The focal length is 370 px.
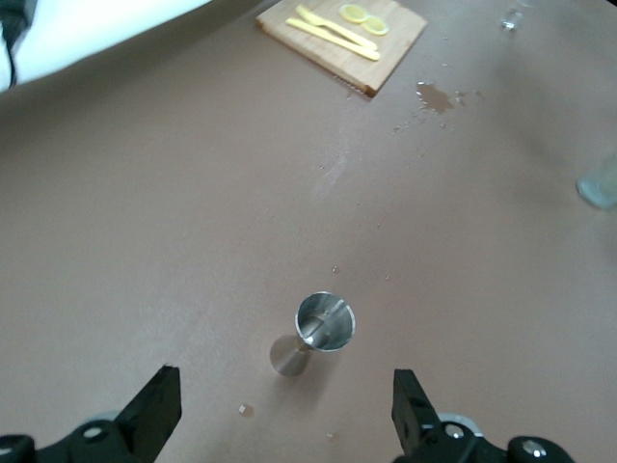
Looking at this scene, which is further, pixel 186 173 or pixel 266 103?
pixel 266 103

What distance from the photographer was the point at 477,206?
585mm

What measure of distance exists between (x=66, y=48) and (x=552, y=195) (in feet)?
2.56

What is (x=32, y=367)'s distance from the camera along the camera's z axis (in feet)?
1.02

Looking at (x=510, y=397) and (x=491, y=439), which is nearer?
(x=491, y=439)

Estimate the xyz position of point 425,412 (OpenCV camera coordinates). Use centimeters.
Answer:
(3.6, 5.5, 11.7)

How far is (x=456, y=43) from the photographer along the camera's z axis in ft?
2.75

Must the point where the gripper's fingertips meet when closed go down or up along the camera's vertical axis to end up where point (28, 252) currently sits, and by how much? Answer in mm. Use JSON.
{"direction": "up", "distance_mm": 46}

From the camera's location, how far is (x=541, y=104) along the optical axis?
0.82 m

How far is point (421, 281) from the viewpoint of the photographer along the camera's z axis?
1.579 feet

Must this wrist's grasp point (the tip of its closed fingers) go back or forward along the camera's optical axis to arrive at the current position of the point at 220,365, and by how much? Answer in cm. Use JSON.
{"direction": "forward", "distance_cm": 19.4}

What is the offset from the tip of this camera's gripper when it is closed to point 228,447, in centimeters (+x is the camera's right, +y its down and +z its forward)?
(-6.3, 12.4, 16.2)

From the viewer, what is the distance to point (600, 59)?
106.1 cm

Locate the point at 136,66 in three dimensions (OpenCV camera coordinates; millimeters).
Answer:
(-244, -235, 515)

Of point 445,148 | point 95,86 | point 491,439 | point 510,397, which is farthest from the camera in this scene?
point 445,148

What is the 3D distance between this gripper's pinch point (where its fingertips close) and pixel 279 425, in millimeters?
217

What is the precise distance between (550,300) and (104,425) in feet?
1.93

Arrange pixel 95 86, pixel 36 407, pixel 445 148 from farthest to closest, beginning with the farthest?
pixel 445 148 > pixel 95 86 > pixel 36 407

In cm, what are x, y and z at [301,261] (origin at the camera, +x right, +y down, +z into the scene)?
(-1.2, 3.1, 44.1)

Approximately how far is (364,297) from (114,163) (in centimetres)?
33.1

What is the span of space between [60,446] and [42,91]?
48.9 cm

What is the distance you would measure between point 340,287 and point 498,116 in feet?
1.78

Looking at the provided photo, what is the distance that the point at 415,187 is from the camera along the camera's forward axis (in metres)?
0.56

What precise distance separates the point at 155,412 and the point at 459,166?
0.60 meters

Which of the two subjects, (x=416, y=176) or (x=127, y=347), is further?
(x=416, y=176)

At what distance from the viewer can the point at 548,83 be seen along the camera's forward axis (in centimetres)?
88.2

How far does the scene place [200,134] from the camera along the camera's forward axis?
1.605ft
